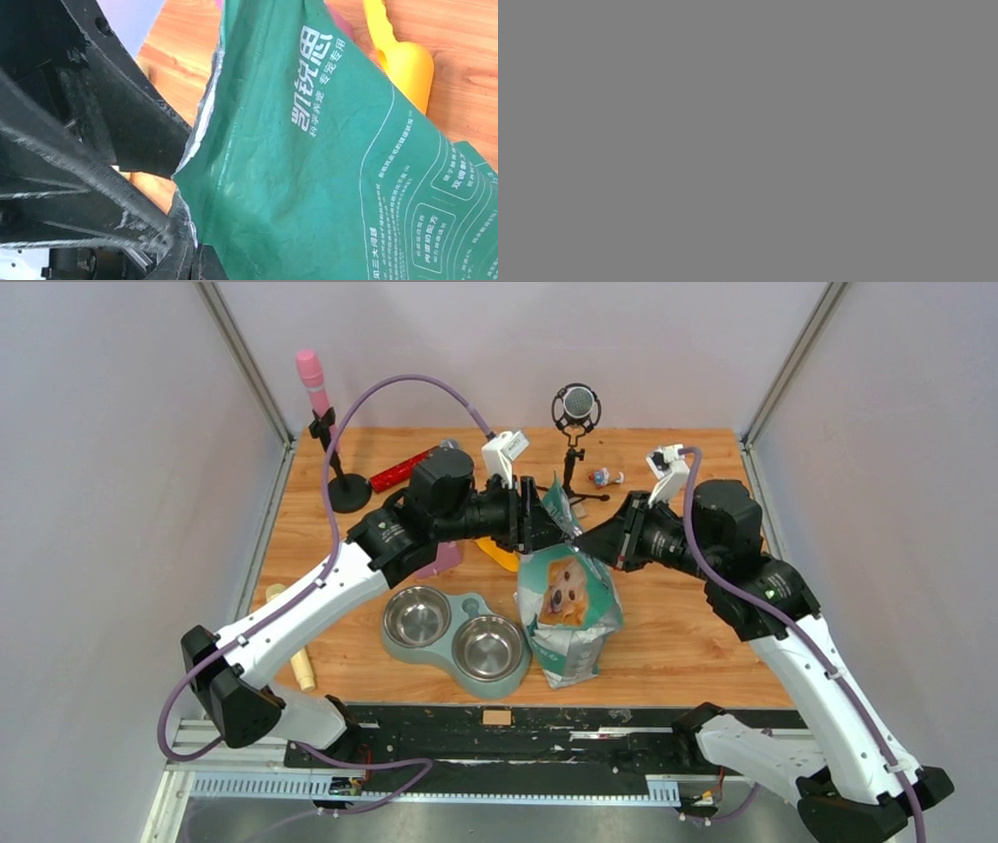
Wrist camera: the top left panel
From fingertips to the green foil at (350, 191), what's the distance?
Approx. 7.3 cm.
